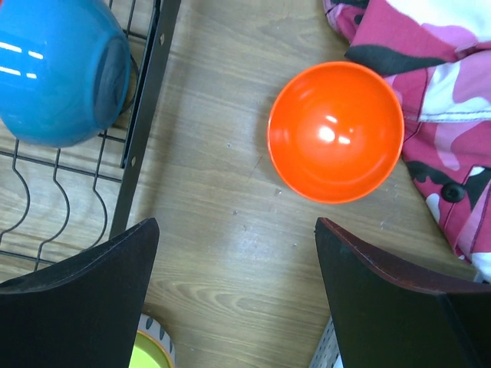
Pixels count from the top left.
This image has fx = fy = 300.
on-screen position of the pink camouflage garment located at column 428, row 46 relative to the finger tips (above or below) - Above
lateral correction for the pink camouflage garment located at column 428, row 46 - Right by 6 inches
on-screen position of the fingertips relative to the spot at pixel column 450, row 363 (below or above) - Above
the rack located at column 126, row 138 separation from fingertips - 5 inches
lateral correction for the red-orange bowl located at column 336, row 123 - Right
